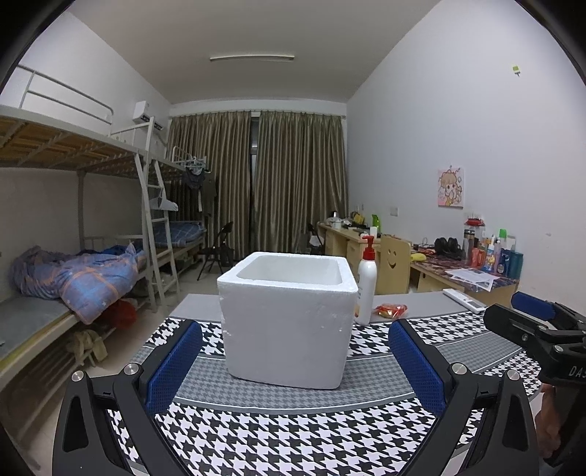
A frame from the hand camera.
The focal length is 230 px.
(1) At which pixel can you see a houndstooth tablecloth, and how far away, in cm?
Solution: [293, 436], 20.3 cm
(2) Estimate the distance that separates the point at [274, 447] and the point at [405, 162]. Use cm.
Solution: It comes to 247.0 cm.
(3) Locate the white foam box with one point.
Solution: [289, 319]
